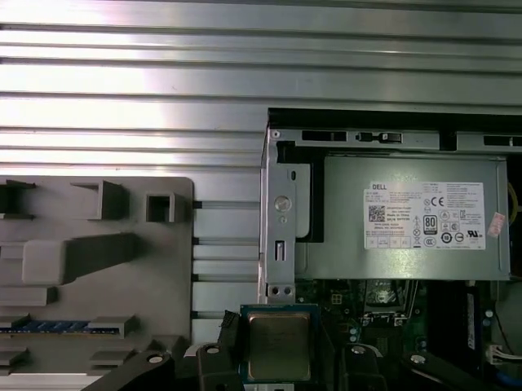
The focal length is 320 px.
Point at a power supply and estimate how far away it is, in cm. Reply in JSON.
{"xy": [408, 219], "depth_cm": 20.1}
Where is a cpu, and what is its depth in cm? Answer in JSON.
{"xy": [279, 346], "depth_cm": 14.9}
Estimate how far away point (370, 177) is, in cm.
20.2
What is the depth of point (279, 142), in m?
0.192
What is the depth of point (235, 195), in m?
0.357
